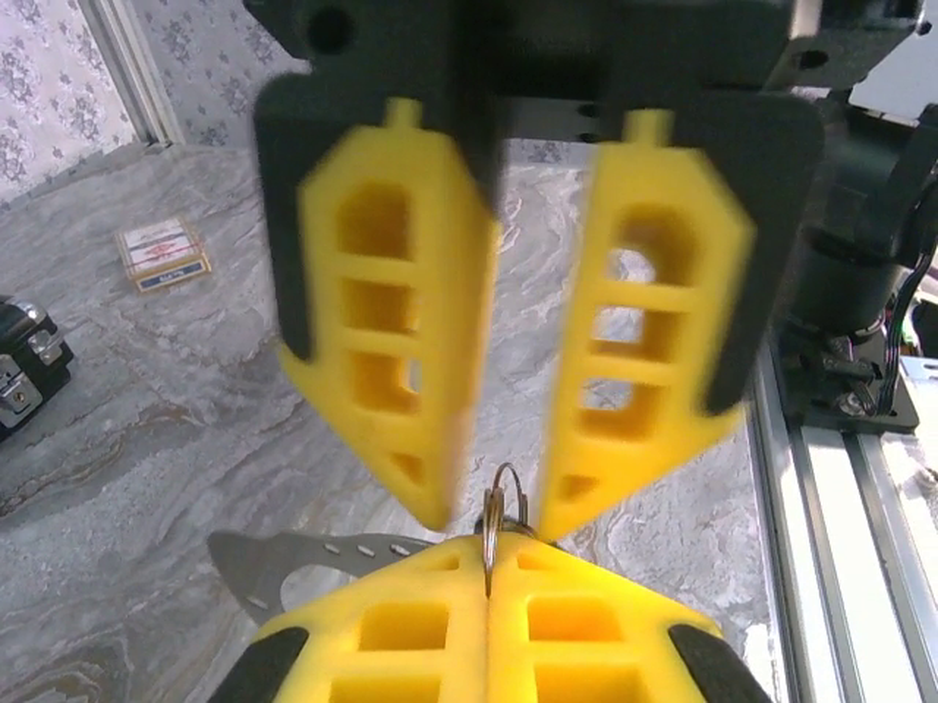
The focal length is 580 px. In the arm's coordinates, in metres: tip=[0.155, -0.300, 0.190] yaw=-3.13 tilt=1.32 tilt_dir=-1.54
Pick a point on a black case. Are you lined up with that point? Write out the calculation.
Black case: pixel (37, 355)
Spot straight below the gripper: below the image
Gap right in the image ≈ -0.286 m
Gap up in the image ≈ 0.220 m
Image right, in the arm's axes = (cos(yaw), sin(yaw)) = (cos(-3.13), sin(-3.13)) = (-1.000, -0.012)
Image up, in the arm's axes = (-sin(yaw), cos(yaw)) = (0.012, -1.000)
Move = gap right × image right + gap up × image up = -0.286 × (-1.000, -0.012) + 0.220 × (0.012, -1.000) = (0.289, -0.217) m
Target = tip + move = (0.155, -0.300) + (0.289, -0.217) = (0.444, -0.517) m
Distance to move = √(0.289² + (-0.217)²) = 0.361 m
Lined up (within 0.02 m)? 0.361 ≥ 0.02, so no
